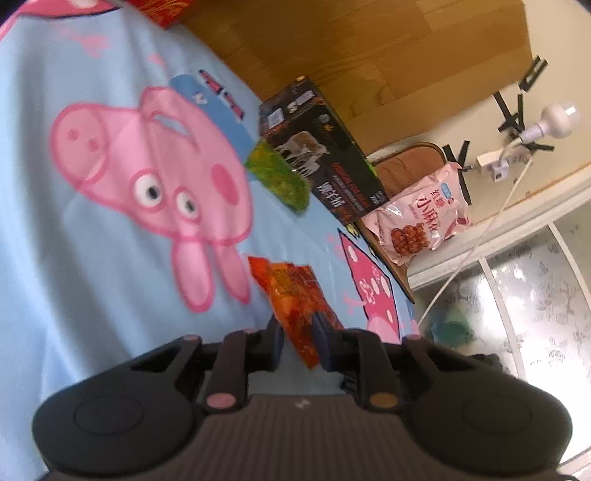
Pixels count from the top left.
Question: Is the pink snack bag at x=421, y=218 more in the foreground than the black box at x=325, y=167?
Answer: No

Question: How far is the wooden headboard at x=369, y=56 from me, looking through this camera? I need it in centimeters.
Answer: About 34.2 centimeters.

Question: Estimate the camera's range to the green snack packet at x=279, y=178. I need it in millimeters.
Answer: 264 millimeters.

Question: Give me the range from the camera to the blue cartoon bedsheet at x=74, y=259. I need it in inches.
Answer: The depth is 3.2 inches.

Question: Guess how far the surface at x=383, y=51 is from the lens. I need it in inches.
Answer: The camera is 13.1 inches from the surface at x=383, y=51.

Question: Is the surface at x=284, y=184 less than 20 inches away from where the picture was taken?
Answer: Yes

